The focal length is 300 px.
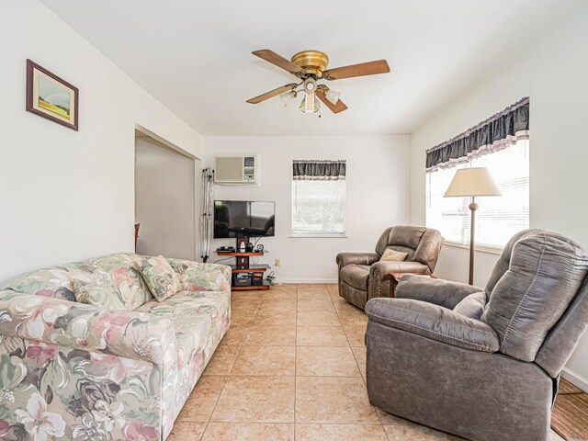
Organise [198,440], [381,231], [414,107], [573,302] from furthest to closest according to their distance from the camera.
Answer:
1. [381,231]
2. [414,107]
3. [198,440]
4. [573,302]

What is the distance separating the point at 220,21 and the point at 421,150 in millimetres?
3524

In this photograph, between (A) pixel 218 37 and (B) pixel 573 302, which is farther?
(A) pixel 218 37

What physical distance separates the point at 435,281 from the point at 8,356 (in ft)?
8.21

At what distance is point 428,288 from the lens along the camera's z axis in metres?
2.11

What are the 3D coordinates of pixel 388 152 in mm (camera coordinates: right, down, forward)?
(1568, -1140, 5020)

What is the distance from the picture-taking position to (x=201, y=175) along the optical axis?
5.05 metres

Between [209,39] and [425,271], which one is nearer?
[209,39]

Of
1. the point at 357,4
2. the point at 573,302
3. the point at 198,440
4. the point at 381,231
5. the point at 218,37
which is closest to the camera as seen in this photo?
the point at 573,302

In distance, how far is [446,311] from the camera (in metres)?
1.54

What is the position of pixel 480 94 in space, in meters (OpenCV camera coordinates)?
(1.89, -1.28, 3.06)

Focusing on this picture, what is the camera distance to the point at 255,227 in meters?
4.82

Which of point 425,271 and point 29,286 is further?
point 425,271

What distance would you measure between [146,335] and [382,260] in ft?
10.2

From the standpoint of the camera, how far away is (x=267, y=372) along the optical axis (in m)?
2.22

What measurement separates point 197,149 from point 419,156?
11.4ft

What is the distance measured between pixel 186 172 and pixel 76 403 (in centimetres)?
412

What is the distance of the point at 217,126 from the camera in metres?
4.49

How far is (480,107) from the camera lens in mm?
3061

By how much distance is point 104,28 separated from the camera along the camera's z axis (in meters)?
2.14

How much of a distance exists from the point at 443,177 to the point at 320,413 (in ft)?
10.9

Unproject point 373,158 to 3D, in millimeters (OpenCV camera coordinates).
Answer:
(1323, -1033, 5020)

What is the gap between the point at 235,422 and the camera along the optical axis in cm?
169
